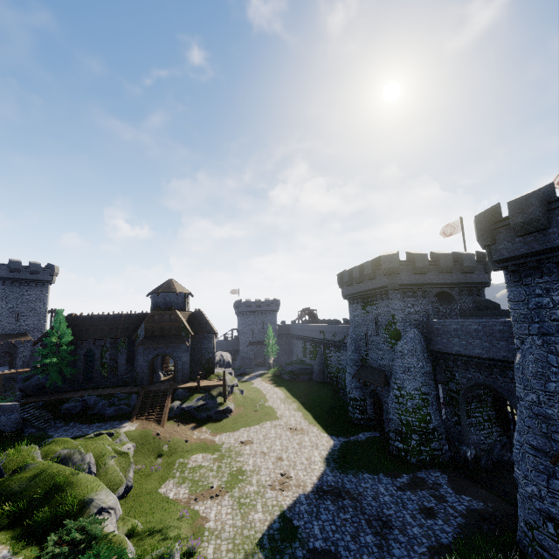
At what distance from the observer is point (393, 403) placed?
2430cm

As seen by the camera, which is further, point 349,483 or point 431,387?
point 431,387

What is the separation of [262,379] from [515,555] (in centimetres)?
4501

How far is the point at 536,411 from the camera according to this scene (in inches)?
524

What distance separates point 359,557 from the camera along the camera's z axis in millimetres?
13500

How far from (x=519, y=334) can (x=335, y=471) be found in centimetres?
1567

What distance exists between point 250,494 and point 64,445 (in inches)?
558

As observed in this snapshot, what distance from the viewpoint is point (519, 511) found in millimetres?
14109

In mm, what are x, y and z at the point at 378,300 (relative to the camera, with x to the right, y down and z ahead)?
(9837, 2123, 27734)

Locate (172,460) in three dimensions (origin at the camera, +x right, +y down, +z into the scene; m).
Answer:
(-8.88, 15.04, 23.19)

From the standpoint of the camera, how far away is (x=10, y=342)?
143 feet

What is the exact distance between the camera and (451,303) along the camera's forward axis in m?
26.9

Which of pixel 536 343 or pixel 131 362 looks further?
pixel 131 362

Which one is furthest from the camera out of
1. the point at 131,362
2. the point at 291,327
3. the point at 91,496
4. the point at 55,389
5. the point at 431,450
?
the point at 291,327

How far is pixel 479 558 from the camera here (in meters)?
13.1

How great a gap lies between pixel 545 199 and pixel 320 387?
133ft

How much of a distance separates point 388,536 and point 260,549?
6.77m

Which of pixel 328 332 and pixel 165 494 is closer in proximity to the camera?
pixel 165 494

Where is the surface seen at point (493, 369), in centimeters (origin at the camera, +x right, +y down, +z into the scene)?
(1494, 626, 1955)

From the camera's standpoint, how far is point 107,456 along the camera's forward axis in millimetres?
19875

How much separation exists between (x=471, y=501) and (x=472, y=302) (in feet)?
53.1

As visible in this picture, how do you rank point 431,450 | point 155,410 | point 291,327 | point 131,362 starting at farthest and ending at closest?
point 291,327, point 131,362, point 155,410, point 431,450

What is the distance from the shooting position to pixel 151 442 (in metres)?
24.9
